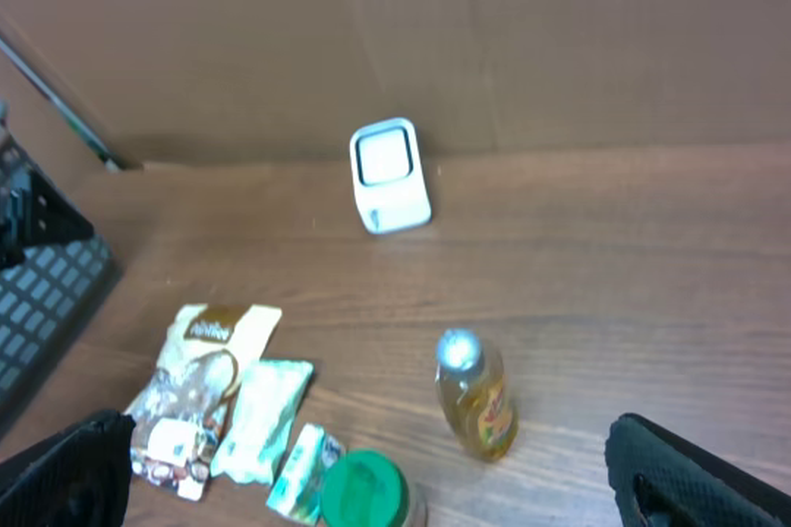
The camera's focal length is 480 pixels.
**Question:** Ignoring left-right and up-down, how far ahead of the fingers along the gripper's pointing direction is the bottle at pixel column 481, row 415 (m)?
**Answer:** 0.195 metres from the fingertips.

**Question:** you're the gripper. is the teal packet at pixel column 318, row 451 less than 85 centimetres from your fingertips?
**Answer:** yep

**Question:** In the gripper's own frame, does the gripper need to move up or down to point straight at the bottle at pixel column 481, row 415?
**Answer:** Go down.

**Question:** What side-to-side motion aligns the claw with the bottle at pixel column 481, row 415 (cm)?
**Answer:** Around 7.1 centimetres to the right.

